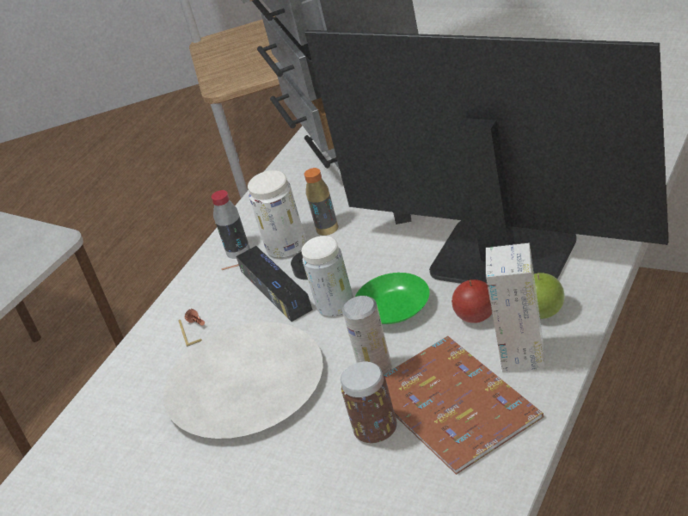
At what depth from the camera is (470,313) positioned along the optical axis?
1776mm

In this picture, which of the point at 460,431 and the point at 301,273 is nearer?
the point at 460,431

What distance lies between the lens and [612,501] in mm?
2401

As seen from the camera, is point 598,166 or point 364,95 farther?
point 364,95

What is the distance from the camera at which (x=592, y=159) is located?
1716 mm

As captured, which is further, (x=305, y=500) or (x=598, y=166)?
(x=598, y=166)

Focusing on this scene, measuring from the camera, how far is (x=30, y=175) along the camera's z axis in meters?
4.056

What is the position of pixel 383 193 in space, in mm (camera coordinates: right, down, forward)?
(69, -113, 1958)

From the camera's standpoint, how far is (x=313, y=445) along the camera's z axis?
1.674 m

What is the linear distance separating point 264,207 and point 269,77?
4.410 ft

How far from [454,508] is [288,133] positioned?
2.525 meters

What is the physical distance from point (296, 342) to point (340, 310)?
9.8 cm

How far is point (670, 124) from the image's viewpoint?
2.140 metres

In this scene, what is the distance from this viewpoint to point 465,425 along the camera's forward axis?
162.9cm

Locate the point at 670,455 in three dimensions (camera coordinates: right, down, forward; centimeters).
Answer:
(71.3, 43.1, 246.6)

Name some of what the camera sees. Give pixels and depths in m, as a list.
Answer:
- box [274,283]: 1.943 m
- bottle [229,224]: 2.044 m

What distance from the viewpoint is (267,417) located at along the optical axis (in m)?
1.724

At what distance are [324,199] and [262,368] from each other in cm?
37.0
